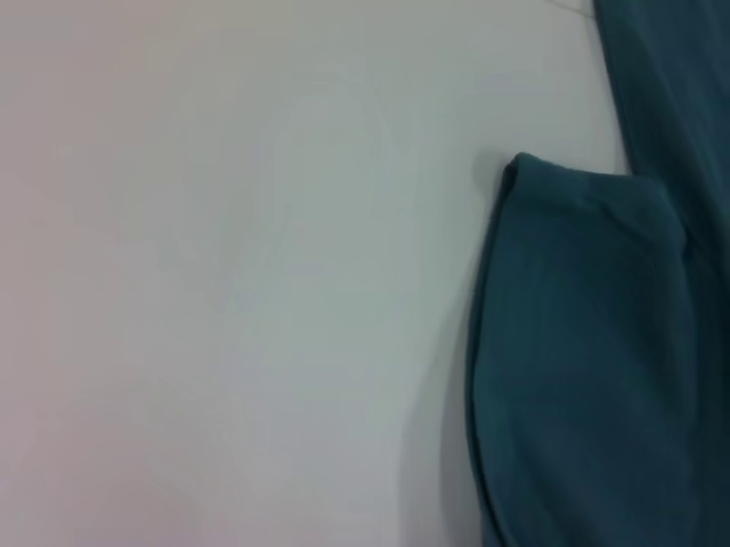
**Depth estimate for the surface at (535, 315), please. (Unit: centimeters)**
About 23.5 centimeters.

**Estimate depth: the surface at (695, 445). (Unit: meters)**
I'd say 0.231 meters.

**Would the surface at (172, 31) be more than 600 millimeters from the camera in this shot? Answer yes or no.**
no

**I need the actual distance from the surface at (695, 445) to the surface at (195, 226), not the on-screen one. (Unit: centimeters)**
Best guess: 17.6 centimeters.

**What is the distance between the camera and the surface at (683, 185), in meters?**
It's 0.266 meters away.

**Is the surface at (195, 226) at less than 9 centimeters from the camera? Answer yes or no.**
no

